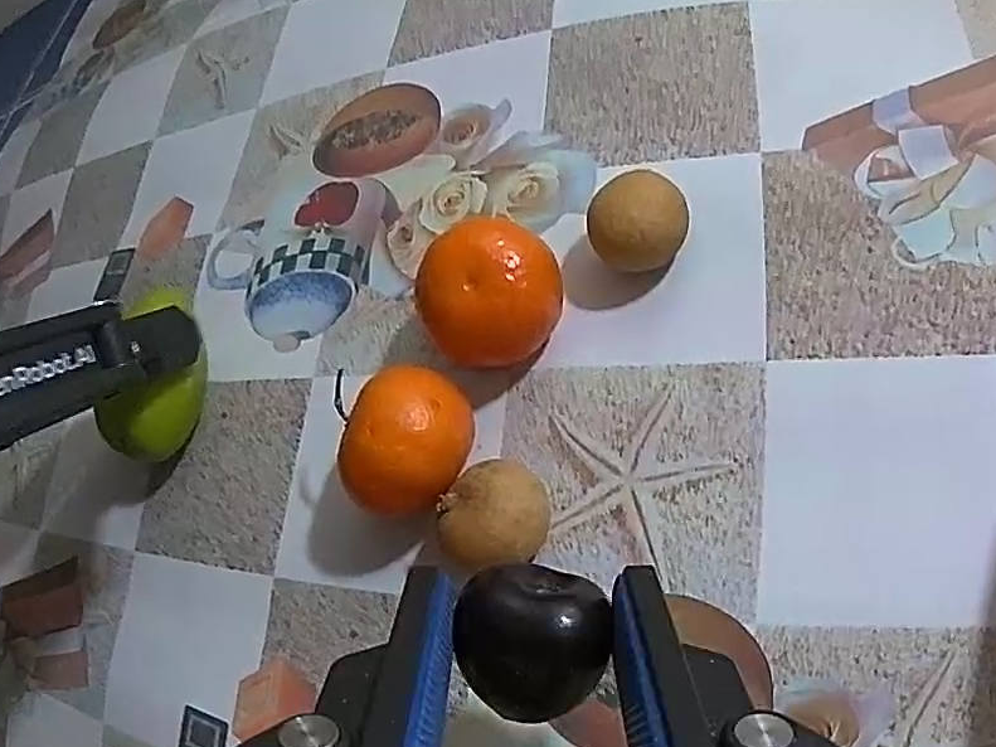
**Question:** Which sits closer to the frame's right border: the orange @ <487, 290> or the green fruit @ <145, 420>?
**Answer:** the orange

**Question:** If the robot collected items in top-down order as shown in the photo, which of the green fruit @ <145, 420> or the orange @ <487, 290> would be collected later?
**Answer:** the green fruit

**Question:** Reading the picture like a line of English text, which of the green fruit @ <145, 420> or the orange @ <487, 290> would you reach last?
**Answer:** the orange

